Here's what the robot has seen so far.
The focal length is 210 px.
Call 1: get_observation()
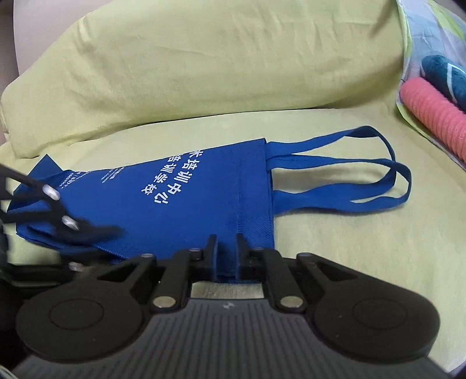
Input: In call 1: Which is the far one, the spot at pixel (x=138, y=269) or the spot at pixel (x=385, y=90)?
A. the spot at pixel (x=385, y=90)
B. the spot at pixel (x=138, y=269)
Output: A.
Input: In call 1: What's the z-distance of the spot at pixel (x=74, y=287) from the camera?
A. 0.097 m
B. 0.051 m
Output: B.
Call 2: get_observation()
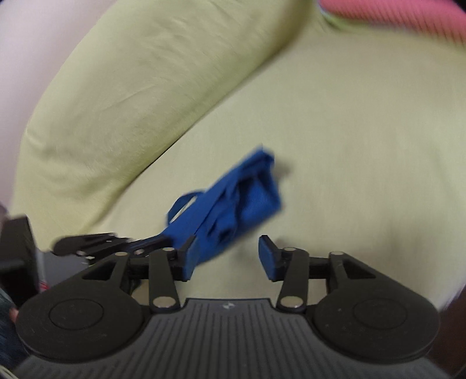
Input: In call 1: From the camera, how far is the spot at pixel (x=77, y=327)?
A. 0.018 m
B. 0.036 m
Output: B.
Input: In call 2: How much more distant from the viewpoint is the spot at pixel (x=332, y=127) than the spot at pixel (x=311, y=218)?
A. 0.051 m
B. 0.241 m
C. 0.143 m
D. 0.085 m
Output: A.
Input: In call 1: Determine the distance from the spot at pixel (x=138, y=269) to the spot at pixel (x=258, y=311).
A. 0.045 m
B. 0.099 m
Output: A.
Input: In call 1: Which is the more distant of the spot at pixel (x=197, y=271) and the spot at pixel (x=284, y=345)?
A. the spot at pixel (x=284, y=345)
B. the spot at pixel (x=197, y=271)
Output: B.
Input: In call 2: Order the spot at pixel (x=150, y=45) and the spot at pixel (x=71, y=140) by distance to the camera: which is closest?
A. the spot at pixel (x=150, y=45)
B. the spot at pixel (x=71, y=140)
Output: A.
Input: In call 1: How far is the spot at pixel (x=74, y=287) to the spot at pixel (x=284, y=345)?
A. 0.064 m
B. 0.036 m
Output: A.
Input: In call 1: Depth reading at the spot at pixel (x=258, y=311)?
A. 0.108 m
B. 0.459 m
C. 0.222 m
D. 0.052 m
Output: D.
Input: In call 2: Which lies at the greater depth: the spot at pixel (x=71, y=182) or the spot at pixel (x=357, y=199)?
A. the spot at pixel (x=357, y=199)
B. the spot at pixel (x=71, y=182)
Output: B.
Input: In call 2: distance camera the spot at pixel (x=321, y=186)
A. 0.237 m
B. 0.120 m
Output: A.
